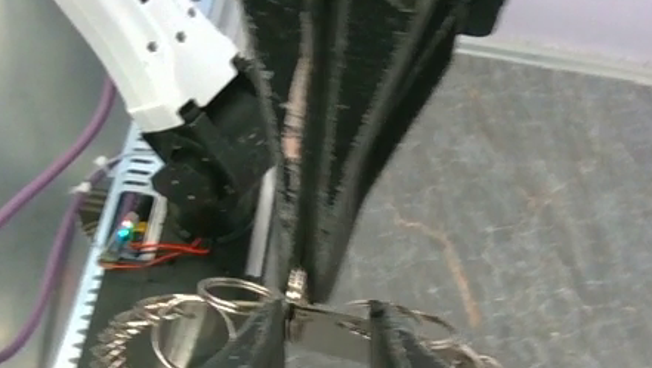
estimated depth of pixel x=593, y=328: 49.1 centimeters.
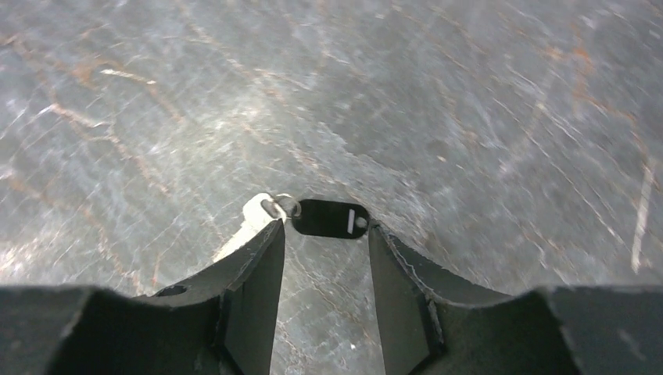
estimated depth of pixel x=553, y=316: 3.4 centimeters.
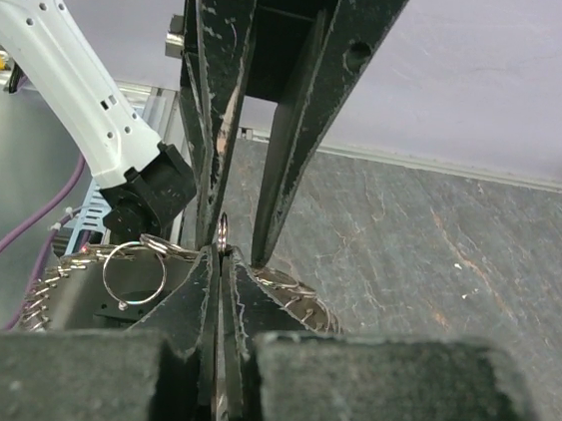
estimated depth of pixel x=510, y=347: 56.4 centimeters.
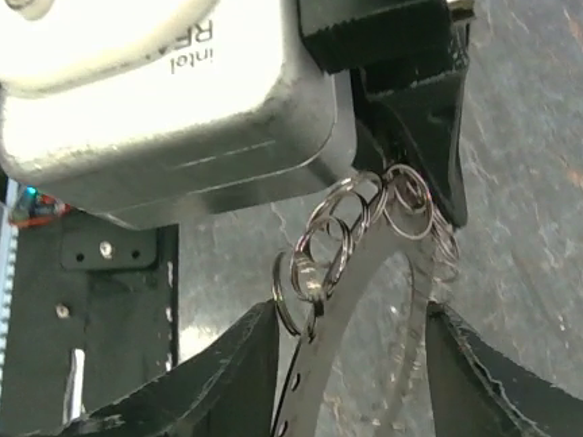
estimated depth of pixel x=6, y=221: 46.4 centimeters.
